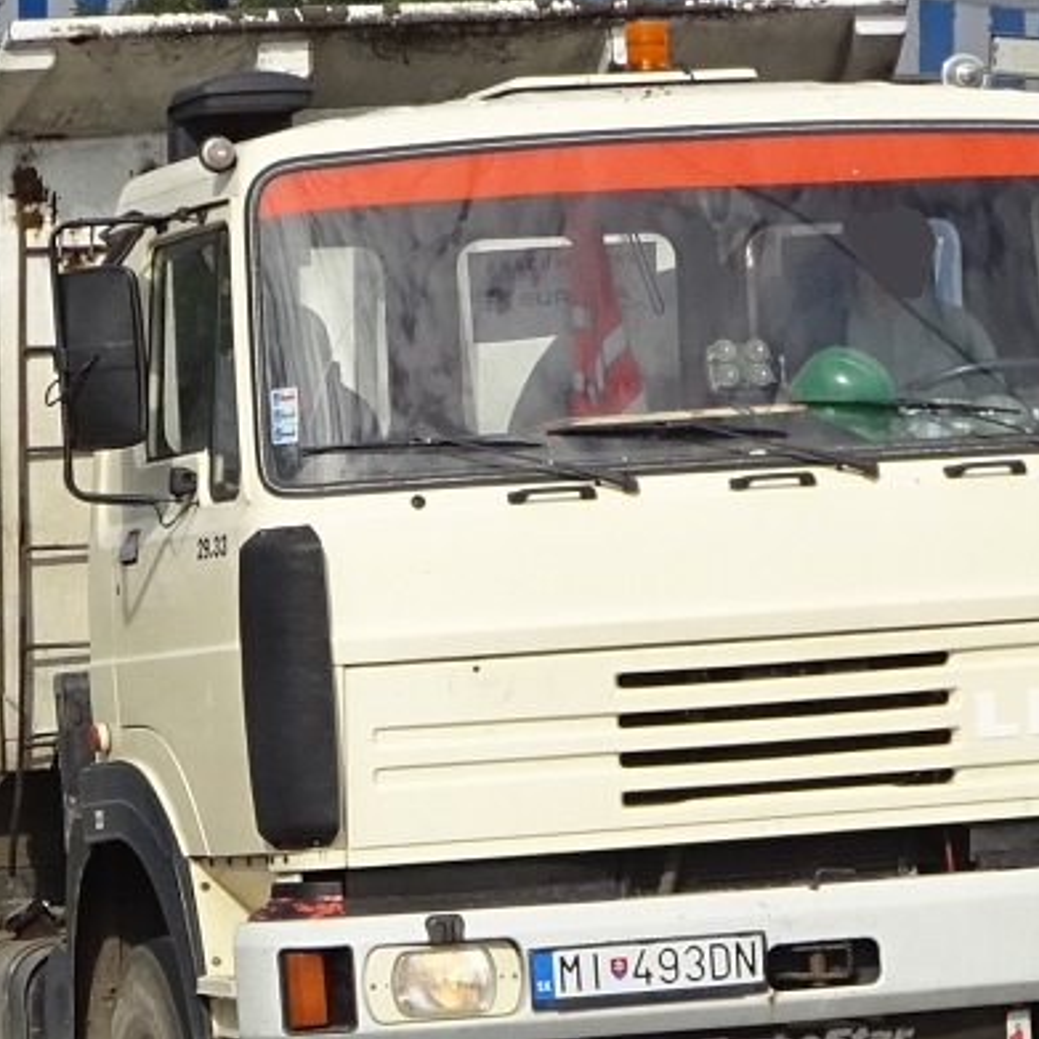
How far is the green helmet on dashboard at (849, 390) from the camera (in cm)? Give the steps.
Endpoints: (788, 390), (896, 390)
Real size ≈ 21.2 cm
Apparent size = 896 - 788 = 108 px
Focal length ≈ 4250 px
Depth = focal length × real size / apparent size = 4250 × 21.2 / 108 = 834.3 cm
